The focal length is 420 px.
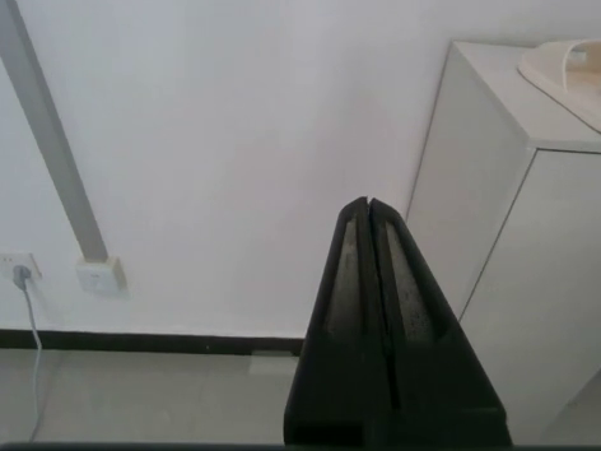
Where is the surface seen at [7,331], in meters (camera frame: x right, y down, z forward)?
(-0.552, 0.201, 0.812)

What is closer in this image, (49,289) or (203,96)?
(203,96)

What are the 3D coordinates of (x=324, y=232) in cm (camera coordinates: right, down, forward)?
(4.0, 1.1, 67.6)

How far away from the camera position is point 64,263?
2.351 feet

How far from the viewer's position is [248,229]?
679mm

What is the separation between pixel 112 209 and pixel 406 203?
17.96 inches

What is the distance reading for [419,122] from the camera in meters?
0.565

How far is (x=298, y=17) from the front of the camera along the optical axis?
50.1 cm

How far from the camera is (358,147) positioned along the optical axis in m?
0.590

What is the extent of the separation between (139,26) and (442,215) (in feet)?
1.422

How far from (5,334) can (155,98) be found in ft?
1.911

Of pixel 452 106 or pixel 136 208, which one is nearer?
pixel 452 106

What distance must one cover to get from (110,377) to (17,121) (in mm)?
500

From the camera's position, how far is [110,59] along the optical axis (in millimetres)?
529

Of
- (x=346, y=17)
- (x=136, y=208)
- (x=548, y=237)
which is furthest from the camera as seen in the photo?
(x=136, y=208)

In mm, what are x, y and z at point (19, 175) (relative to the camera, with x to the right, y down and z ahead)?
(-401, -72, 619)

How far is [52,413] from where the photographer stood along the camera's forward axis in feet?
2.545

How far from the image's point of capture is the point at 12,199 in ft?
2.109

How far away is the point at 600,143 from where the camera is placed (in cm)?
31.9

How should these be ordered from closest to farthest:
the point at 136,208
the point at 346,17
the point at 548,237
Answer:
the point at 548,237
the point at 346,17
the point at 136,208

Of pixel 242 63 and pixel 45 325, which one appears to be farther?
pixel 45 325

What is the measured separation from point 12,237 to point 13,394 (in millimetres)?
320

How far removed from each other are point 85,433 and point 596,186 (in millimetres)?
862
